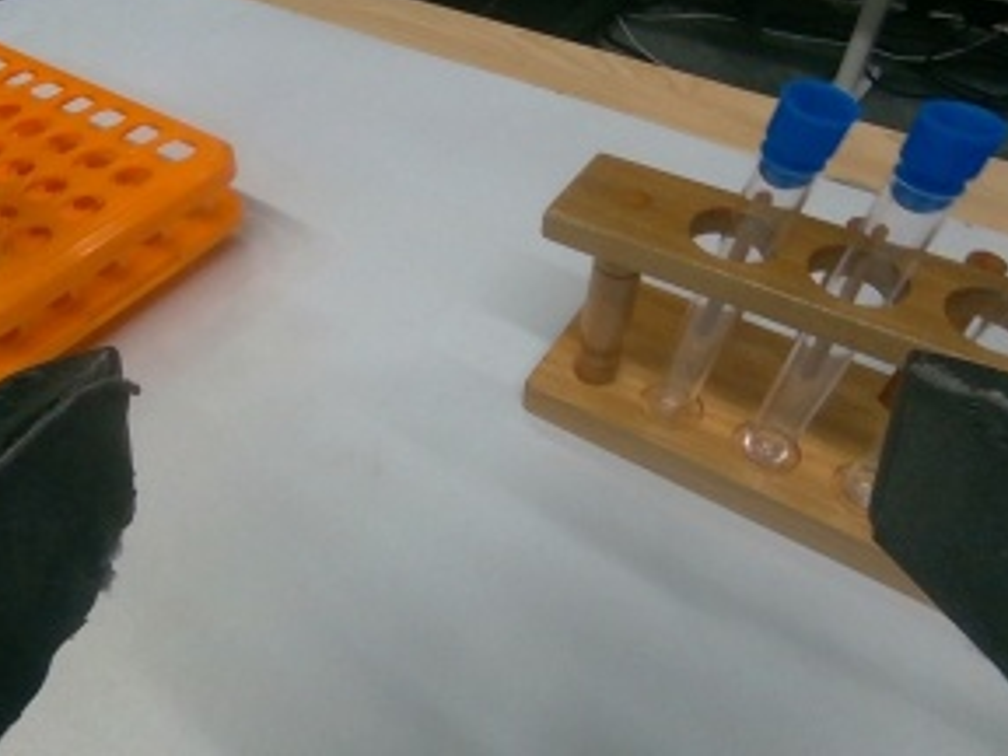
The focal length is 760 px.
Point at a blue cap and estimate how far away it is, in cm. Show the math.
Position in the image: (817, 110)
Edges: (774, 114), (832, 152)
Apparent size = √((832 - 774)² + (152 - 114)²) = 69 px
Real size ≈ 1.5 cm
Distance = focal length × real size / apparent size = 760 × 1.5 / 69 = 16.5 cm
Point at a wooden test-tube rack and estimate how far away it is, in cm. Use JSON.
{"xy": [631, 215], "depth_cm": 19.8}
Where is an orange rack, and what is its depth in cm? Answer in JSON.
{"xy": [96, 194], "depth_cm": 28.1}
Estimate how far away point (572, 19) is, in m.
1.67
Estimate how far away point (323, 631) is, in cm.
21.2
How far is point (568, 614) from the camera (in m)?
0.21
